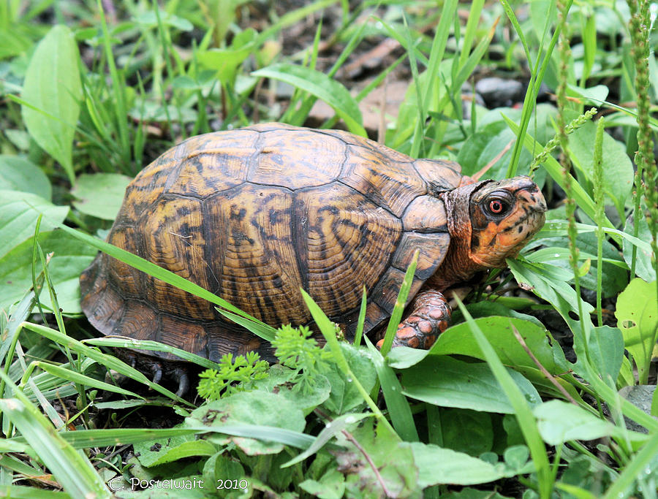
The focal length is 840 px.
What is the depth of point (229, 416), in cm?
25.0
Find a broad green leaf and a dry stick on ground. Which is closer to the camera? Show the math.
Broad green leaf: pixel (54, 95), depth ≈ 40.5 cm
Dry stick on ground: pixel (542, 367), depth ≈ 25.6 cm
Depths: 25.6 < 40.5
Closer to the camera: dry stick on ground
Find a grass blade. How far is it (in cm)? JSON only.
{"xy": [100, 359], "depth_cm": 27.4}
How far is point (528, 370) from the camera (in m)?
0.268
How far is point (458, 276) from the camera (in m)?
0.320
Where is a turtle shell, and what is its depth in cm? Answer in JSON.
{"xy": [267, 234], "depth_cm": 30.5}
